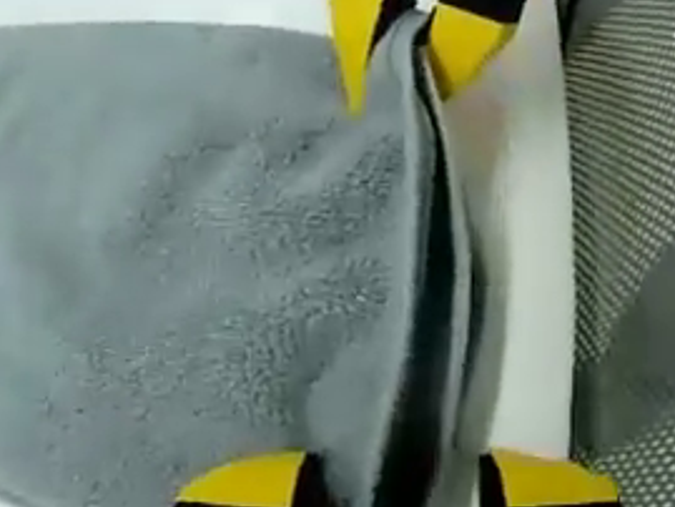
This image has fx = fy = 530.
Question: What distance is the point at [565, 432] from the camera at? Measure in mm. Leave out the unit.
Answer: 128

Question: What's the depth of the point at [317, 48] in this frame? Measure in mm. Leave out the unit.
Answer: 203

Question: What's the camera depth reading for the point at [159, 227]? Measure in mm. Leave out the unit.
Answer: 170

Question: Report the depth value at the point at [89, 377]. Measure in mm. Leave out the unit.
Answer: 144

Question: Estimate depth: the point at [400, 89]. Measure in mm. Leave out the unit.
Answer: 153

Question: how far is it the point at [48, 262] to the point at [400, 89]
Measure in mm. Leave out the unit.
Answer: 130

Question: What's the as-the-crow-flies distance from the point at [565, 432] to the point at [317, 48]? Measure in mm. Leave out the unit.
Answer: 166

